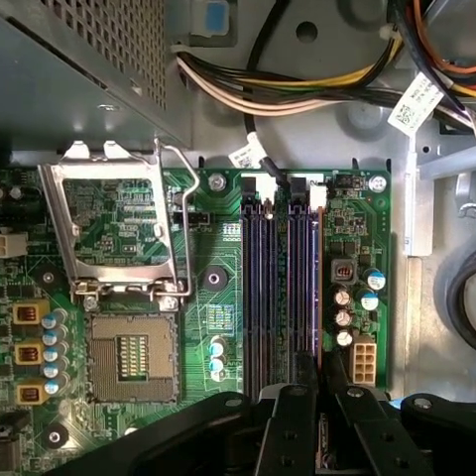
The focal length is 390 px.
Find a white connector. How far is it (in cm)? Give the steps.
Location: (0, 247)
Edges: (4, 234), (6, 258)
Size in pixels = sqrt((6 - 4)^2 + (258 - 234)^2) = 24 px
True size ≈ 1.0 cm
Depth = focal length * true size / size in pixels = 390 * 1.0 / 24 = 16.2 cm
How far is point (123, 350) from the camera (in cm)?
17.9
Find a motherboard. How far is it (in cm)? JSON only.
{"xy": [281, 268], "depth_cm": 17.3}
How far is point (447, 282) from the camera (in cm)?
19.6
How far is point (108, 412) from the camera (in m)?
0.182
